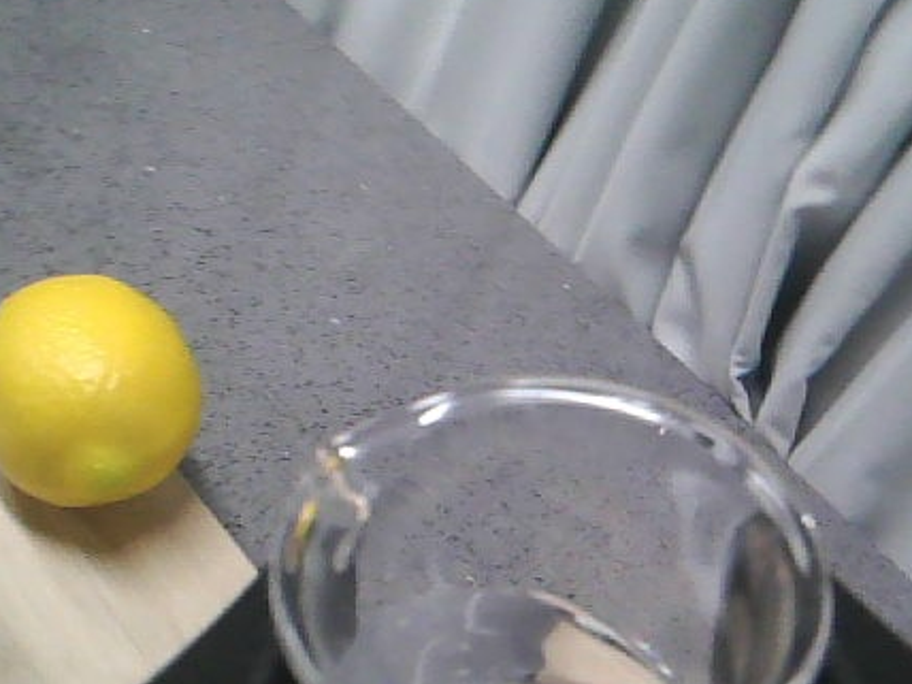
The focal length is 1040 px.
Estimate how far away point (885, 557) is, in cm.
56.9
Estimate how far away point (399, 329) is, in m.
0.520
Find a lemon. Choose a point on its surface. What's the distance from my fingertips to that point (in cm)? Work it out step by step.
Where the fingertips would meet: at (555, 603), depth ≈ 11.7 cm
Lemon: at (84, 376), depth ≈ 30.1 cm
Forward = object depth − fingertip depth = 30.1 − 11.7 = 18.4 cm
Right of the fingertips ≈ -13.4 cm
Down from the fingertips ≈ -1.6 cm
Distance = √(forward² + right² + down²) = √(18.4² + (-13.4)² + (-1.6)²) = 22.8 cm
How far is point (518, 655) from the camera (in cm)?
12.8
